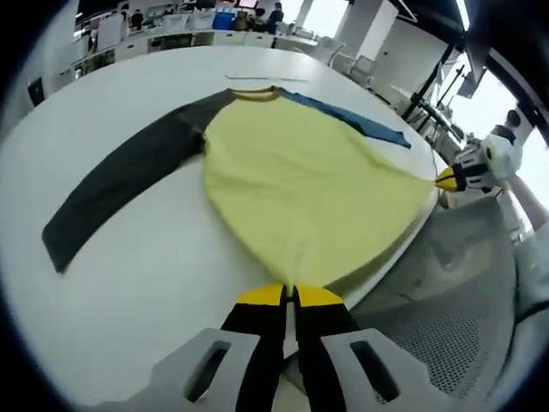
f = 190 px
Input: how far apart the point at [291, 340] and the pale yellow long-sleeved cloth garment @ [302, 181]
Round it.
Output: Roughly 19 centimetres
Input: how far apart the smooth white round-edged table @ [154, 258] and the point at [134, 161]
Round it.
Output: Roughly 15 centimetres
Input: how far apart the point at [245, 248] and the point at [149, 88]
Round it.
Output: Roughly 48 centimetres
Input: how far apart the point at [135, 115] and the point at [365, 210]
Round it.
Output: Roughly 44 centimetres
